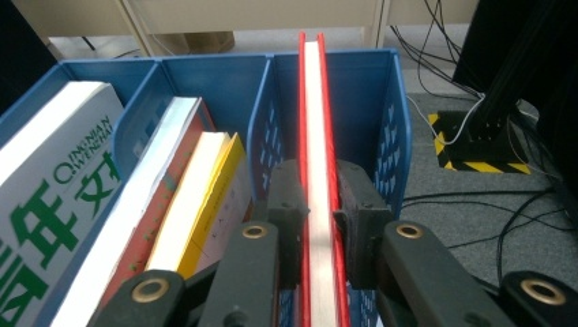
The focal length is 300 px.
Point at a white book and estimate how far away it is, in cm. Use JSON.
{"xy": [59, 176], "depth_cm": 20.3}
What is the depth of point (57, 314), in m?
0.137
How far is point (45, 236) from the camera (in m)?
0.195
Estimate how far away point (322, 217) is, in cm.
9.2
